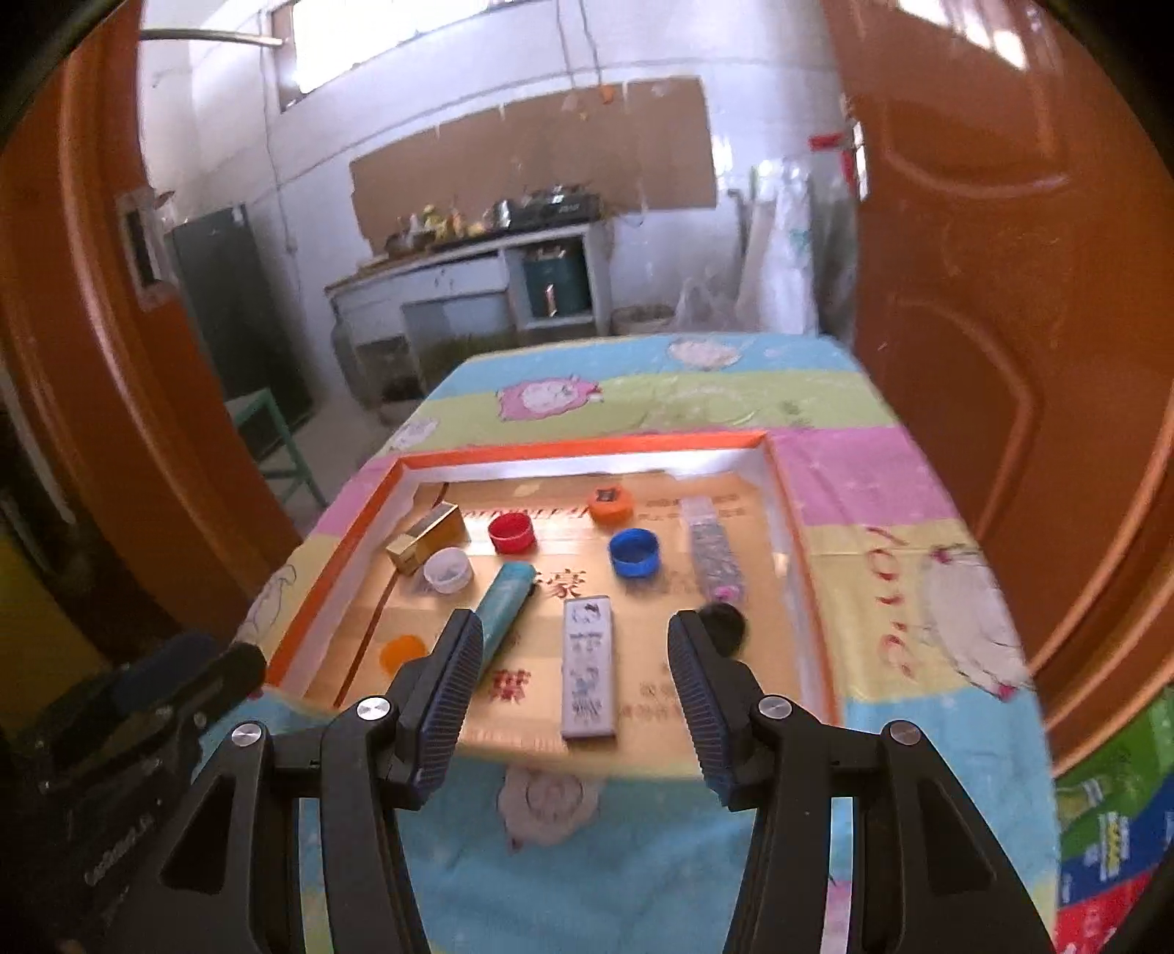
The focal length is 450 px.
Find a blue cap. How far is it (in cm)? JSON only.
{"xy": [633, 551], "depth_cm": 27.1}
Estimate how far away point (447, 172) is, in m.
1.707
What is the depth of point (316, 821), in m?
0.164
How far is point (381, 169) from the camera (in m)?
1.708
